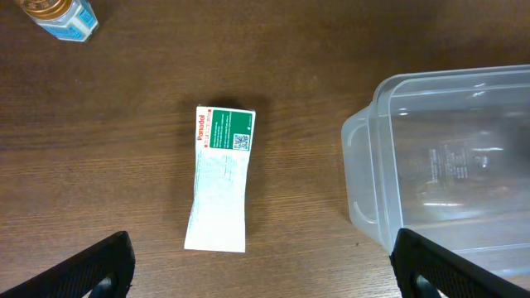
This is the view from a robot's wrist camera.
- In the wrist image, what vertical offset does the bottle have from the end effector's pointing axis?
- Aligning the fingers with the bottle, as seen in the wrist camera, takes a vertical move of 74 mm up.
- Question for the scene: gripper goes 300 mm ahead in its facing direction — is the container seen at 436,139 still beyond it? (Y/N)
- N.
- L/R offset to the green label from the tips?
- The sideways correction needed to align the end effector with the green label is 30 mm to the left.
- The bottle is how far from the camera?
- The distance between the lens and the bottle is 217 mm.
- To get my fingers lined up with the bottle, which way and how far do I move sideways?
- The arm's lateral step to align the jaws with the bottle is 164 mm to the left.
- Left of the end effector or right of it, where's the container seen at 436,139?
- The lateral correction needed for the container seen at 436,139 is to the right.
